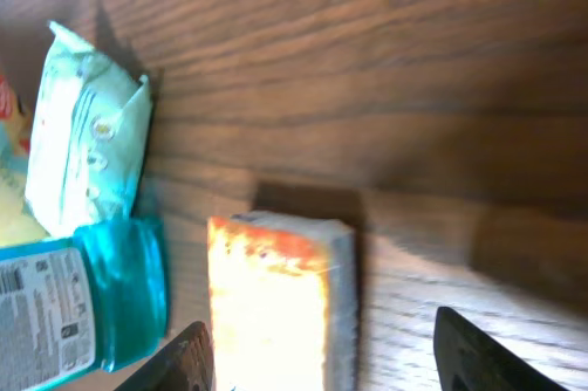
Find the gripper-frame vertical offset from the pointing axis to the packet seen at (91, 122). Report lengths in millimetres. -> Up: 34 millimetres.
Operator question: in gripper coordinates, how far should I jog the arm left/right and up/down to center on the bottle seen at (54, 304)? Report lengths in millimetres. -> Left: 111 millimetres, down: 34 millimetres.
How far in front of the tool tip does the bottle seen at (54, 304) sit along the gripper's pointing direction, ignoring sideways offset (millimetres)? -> 59 millimetres.
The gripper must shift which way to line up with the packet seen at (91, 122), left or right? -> Left.
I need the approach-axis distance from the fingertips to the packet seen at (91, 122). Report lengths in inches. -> 4.3 inches.
